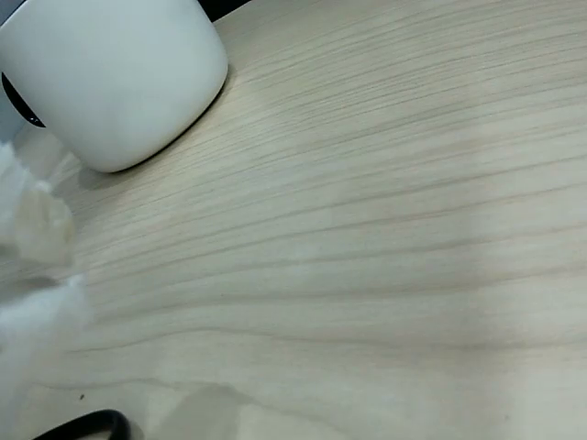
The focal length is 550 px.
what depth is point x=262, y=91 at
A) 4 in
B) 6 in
A
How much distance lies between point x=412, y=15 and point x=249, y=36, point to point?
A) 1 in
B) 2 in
B
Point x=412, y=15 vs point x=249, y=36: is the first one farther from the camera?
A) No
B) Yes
A
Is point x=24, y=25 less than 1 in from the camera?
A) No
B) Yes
A
